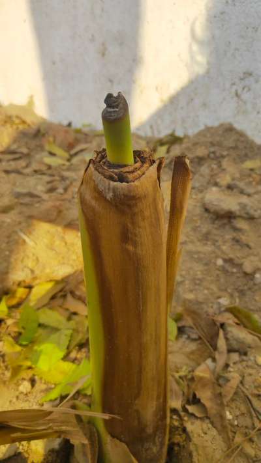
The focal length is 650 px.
(1) is the green leaf at (71,382) over 0.07 m wide
Solution: no
(2) Which of the two, the dried outer sheath strip at (176,220) or the rotted stem core, is further from the camera?
Solution: dried outer sheath strip
(3) How wide does the hand have to open to take the rotted stem core? Measure in meters. Number only.
Solution: 0.020
(4) What's the depth to the green leaf at (71,382)? Measure in meters. Number only.
Solution: 0.781
(5) How wide does the hand have to open to take the yellow dried leaf at (44,293)? Measure in meters. Number only.
Solution: 0.029
